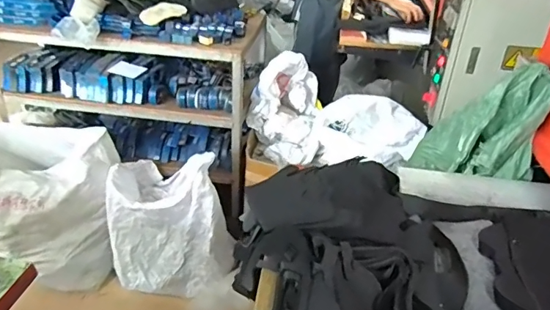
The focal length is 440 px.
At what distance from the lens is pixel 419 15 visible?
6.093 ft

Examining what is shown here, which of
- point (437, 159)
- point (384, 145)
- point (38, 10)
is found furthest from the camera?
point (38, 10)

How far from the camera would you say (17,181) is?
1.808 m

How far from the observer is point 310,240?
2.357 feet

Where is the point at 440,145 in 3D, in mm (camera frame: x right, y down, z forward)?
(385, -22, 1028)

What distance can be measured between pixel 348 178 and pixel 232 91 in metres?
1.038

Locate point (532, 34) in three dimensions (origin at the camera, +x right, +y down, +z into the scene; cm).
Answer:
(73.4, -34.4, 125.0)

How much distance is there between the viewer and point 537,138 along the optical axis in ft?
2.959

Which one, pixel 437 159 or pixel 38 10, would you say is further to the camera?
pixel 38 10

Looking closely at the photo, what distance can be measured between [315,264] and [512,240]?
354mm

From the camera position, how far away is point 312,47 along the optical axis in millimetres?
2195

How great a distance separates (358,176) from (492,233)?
25.3cm

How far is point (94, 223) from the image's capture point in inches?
74.45

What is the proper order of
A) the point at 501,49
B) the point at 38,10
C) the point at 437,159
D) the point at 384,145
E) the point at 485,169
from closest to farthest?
the point at 485,169, the point at 437,159, the point at 501,49, the point at 384,145, the point at 38,10

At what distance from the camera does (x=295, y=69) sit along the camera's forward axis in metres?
1.893

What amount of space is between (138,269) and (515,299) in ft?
5.174

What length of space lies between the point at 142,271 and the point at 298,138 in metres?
0.867

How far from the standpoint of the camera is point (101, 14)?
178.6cm

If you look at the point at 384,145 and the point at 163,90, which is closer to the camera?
the point at 384,145

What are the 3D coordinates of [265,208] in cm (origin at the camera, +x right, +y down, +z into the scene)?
(-1.7, 10.1, 84.2)

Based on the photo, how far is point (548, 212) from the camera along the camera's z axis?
0.821 m

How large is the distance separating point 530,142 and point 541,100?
0.092m
